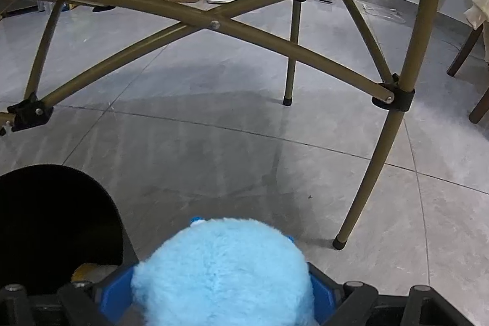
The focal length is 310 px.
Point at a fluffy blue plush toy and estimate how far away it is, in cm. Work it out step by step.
Pixel: (222, 277)
Edges: (131, 290), (311, 281)
Span in pixels = √((311 - 131)² + (290 - 281)²) = 180 px
Physical span ≈ 7.0 cm
Depth = focal length × physical span / span in pixels = 310 × 7.0 / 180 = 12.1 cm
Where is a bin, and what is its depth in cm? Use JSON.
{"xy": [8, 218], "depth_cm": 30.2}
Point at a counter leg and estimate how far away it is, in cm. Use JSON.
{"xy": [378, 160], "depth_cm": 36.4}
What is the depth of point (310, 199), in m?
0.603
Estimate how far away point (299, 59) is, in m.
0.253
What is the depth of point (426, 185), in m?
0.624
